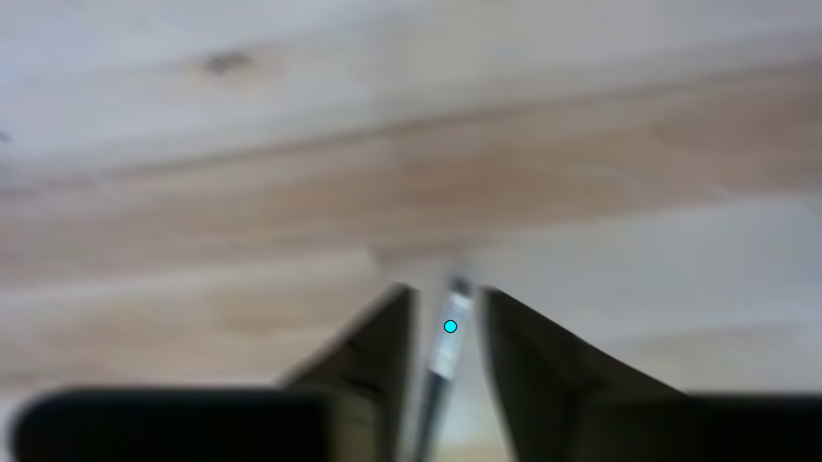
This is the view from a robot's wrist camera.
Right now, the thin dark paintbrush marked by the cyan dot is 3.4cm from the gripper tips.
